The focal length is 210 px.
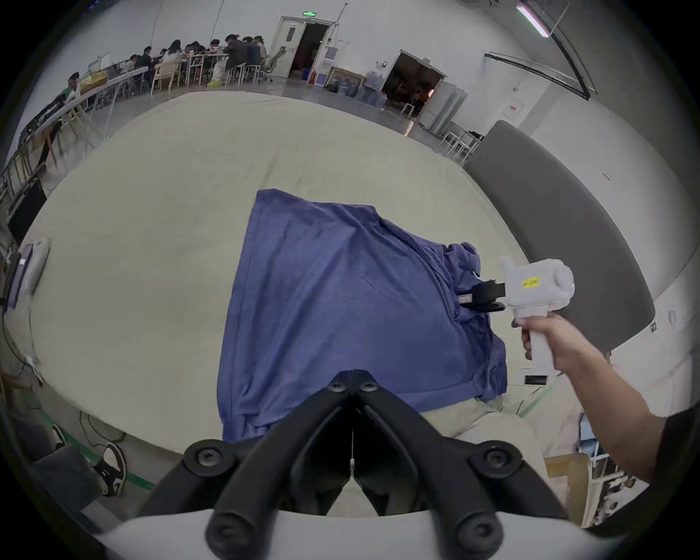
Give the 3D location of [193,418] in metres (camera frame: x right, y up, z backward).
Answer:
(-0.179, -0.157, -0.157)

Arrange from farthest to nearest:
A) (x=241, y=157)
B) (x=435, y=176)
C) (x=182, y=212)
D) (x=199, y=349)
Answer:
(x=435, y=176)
(x=241, y=157)
(x=182, y=212)
(x=199, y=349)

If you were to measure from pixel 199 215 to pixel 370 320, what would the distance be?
0.34 m

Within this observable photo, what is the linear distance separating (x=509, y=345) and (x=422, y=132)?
234.01 inches

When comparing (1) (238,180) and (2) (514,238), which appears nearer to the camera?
(1) (238,180)

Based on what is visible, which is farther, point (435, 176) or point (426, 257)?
point (435, 176)

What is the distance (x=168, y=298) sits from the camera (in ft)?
0.68

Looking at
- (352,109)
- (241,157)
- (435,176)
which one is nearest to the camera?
(241,157)

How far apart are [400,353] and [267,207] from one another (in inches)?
13.07

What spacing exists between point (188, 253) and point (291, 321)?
194mm

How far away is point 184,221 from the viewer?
0.27 m

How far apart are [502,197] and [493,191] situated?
3.33 inches

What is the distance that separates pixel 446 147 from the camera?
15.025ft

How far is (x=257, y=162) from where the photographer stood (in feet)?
1.34

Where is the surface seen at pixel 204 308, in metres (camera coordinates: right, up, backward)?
(-0.189, -0.036, -0.225)

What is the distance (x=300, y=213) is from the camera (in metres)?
0.36

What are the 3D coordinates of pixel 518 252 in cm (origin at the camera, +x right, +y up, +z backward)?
(81.9, 14.0, -78.9)

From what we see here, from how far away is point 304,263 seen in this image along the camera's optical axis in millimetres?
310

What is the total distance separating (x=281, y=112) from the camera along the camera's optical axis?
65.6cm

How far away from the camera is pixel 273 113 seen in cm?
62.2

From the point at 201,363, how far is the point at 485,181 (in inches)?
61.95

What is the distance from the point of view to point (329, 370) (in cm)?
24.1

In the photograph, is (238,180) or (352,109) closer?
(238,180)
